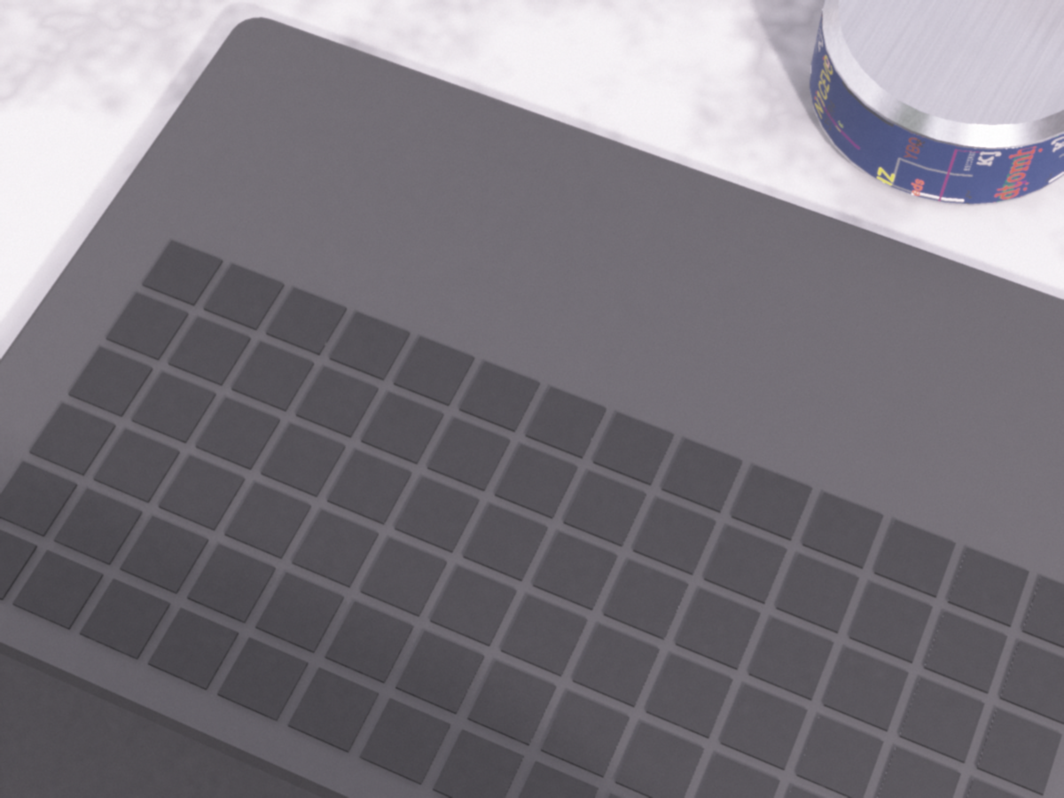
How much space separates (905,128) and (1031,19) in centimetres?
5.3

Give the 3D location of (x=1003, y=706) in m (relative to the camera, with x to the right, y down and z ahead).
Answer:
(0.113, 0.073, 0.436)

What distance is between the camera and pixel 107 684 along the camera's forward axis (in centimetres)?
43.6

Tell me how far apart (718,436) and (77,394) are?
0.550 feet

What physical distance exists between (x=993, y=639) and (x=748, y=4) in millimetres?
222

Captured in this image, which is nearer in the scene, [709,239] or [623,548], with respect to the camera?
[623,548]

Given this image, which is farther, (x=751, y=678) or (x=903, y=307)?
(x=903, y=307)

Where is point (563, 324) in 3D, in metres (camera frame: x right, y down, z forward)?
(0.008, -0.020, 0.490)

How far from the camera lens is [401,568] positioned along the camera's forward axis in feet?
1.48

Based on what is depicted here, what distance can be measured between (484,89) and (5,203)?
0.14 metres

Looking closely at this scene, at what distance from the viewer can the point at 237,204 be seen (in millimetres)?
509

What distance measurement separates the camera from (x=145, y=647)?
441 millimetres

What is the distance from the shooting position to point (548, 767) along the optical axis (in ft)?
1.40

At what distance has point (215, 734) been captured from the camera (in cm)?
43.0

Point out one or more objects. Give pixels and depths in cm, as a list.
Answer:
- laptop (515, 473): 46.5 cm

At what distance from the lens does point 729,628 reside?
0.44 m

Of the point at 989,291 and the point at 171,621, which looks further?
the point at 989,291

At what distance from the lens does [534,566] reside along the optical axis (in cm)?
45.3
